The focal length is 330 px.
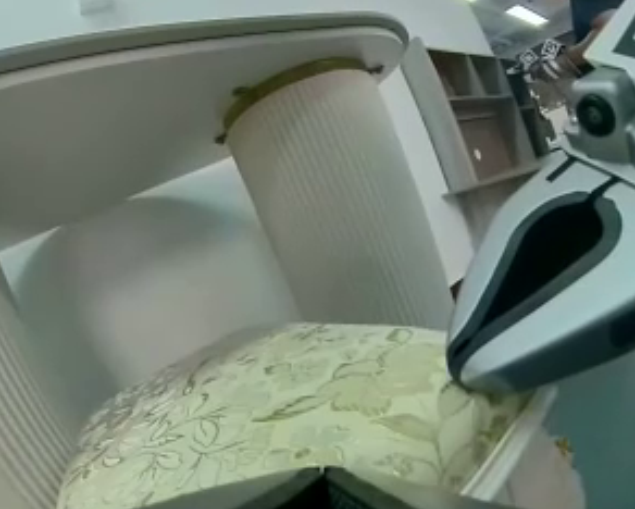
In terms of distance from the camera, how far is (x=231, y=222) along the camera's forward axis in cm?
85.4

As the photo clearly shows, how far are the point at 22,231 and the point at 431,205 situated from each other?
1244mm

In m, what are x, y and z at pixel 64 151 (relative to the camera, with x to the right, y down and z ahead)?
(-0.339, -0.150, 0.381)

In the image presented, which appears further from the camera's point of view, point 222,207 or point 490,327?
point 222,207

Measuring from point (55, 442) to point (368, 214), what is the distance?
1.679ft

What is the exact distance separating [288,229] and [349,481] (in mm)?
468

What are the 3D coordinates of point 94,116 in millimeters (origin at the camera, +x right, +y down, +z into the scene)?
(-266, -174, 349)

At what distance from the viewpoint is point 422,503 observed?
68 millimetres

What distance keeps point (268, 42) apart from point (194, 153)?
341 millimetres

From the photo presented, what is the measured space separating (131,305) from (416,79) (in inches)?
49.54

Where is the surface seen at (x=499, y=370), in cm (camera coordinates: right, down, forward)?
(6.7, 4.1, 10.6)

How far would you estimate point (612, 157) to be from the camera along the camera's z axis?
11.2 cm

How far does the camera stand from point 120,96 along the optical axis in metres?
0.340

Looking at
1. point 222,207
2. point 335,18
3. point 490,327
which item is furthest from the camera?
point 222,207

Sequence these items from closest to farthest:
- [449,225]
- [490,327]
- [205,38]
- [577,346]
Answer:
1. [577,346]
2. [490,327]
3. [205,38]
4. [449,225]

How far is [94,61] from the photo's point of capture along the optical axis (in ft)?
0.876

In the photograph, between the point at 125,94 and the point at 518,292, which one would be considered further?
the point at 125,94

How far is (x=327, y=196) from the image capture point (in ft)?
1.620

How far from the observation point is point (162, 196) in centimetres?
77.5

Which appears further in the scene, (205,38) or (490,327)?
(205,38)

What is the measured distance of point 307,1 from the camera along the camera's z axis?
3.495 ft

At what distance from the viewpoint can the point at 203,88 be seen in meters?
0.418

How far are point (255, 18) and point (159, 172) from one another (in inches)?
16.63
